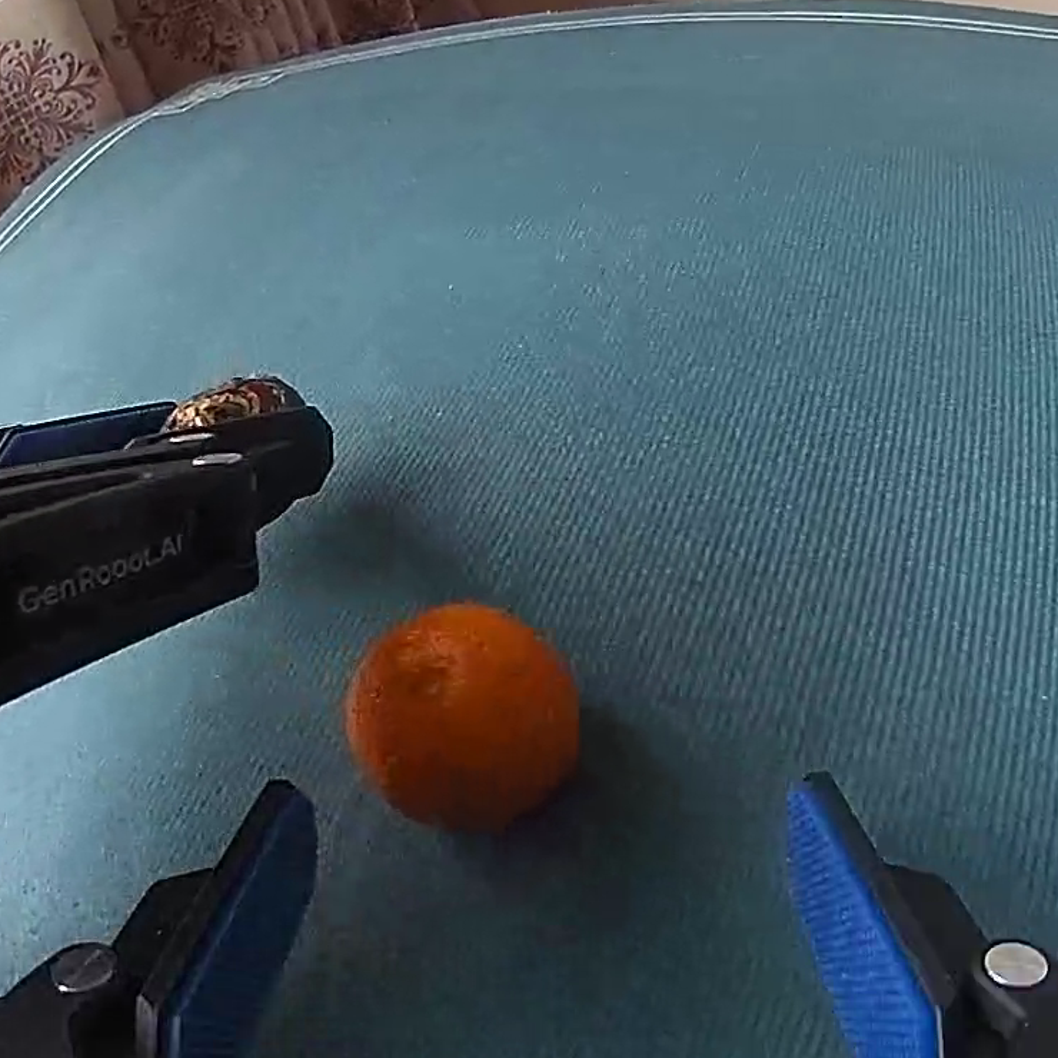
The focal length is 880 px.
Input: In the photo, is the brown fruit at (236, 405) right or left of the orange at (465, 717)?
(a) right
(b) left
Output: b
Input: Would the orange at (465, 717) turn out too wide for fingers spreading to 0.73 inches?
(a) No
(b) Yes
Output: b
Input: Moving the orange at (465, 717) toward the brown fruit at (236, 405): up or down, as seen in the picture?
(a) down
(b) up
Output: b
